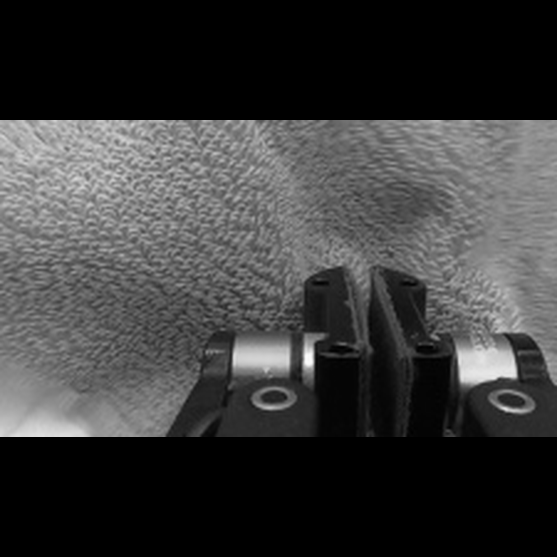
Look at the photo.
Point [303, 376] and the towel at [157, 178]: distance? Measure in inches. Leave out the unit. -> 1.8
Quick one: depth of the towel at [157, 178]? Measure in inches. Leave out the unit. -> 3.9
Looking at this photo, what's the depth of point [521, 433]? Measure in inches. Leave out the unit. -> 2.5
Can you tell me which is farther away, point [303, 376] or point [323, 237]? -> point [323, 237]
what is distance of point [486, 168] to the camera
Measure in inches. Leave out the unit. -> 4.7
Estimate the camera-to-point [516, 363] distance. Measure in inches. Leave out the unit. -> 3.1
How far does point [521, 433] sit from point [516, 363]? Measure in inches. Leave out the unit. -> 0.6
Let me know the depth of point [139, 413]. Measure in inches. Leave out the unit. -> 3.7
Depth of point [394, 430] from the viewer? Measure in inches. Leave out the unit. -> 3.2
